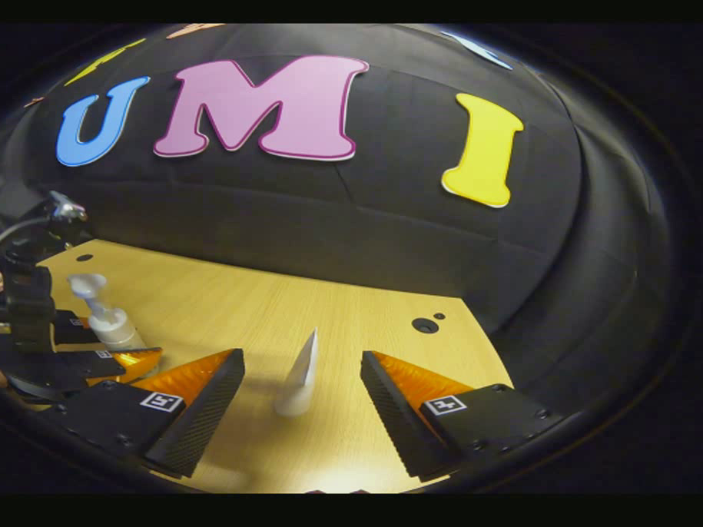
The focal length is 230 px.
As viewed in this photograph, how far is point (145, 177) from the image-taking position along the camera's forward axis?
30.6cm

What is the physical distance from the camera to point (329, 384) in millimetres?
244

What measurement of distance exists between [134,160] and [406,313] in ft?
2.328

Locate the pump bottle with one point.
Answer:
[104, 324]

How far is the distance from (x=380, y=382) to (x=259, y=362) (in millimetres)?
201

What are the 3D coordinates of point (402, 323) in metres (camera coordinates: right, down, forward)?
(0.101, 0.124, 0.415)

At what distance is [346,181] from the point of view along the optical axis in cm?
38.5

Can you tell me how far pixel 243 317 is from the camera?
31.5cm

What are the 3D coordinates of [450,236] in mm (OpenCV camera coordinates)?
(218, -68, 463)

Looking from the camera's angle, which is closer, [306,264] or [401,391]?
[401,391]

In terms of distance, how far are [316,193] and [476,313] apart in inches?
23.56

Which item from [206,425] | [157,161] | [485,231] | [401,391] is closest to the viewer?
[206,425]

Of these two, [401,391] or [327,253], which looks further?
[327,253]

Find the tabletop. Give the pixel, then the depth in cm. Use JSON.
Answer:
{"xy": [270, 306], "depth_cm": 36.3}

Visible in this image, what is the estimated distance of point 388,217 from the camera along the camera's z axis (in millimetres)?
431

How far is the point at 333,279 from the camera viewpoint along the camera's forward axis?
51.0 cm

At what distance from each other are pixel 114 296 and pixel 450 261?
2.299 feet

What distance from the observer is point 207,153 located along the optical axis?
31.4 cm

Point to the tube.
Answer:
(299, 370)

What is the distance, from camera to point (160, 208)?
0.363m
